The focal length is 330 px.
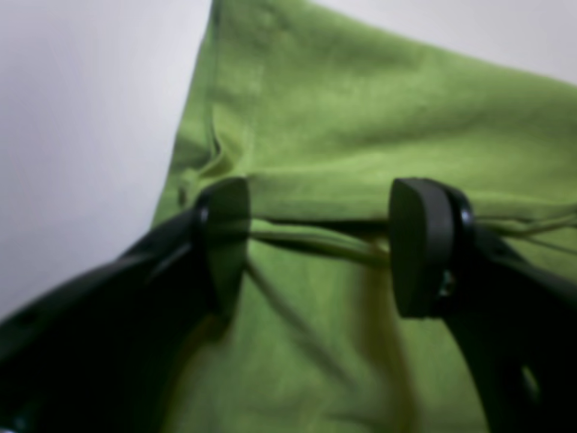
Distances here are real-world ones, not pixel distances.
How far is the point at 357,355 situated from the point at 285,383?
0.091 ft

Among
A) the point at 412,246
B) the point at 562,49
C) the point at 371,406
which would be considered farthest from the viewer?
the point at 562,49

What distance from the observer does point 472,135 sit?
0.443 ft

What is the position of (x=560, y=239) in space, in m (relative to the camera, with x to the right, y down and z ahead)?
(0.124, 0.011, 0.135)

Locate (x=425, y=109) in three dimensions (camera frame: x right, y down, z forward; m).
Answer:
(0.057, -0.044, 0.130)

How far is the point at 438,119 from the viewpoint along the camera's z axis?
0.131 metres

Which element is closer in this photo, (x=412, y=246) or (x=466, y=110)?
(x=412, y=246)

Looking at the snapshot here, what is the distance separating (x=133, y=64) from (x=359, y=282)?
12.9 centimetres

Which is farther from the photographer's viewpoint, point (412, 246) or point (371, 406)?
point (371, 406)

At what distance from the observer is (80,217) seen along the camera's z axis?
0.134 metres

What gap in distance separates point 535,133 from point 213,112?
0.457 feet

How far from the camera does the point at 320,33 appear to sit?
0.423 ft

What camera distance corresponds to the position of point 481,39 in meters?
0.161

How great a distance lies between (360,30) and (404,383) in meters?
0.138

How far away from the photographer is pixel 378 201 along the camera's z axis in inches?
4.81

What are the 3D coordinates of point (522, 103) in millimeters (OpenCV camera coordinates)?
(102, -50, 132)

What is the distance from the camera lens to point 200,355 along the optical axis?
0.116m

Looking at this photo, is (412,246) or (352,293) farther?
(352,293)

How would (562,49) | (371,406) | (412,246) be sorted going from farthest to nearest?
(562,49) > (371,406) > (412,246)

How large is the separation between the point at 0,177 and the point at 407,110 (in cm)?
15.9

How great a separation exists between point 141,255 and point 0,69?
12.4 centimetres

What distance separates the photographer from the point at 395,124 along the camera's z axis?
0.130m

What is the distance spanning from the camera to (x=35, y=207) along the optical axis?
133 millimetres
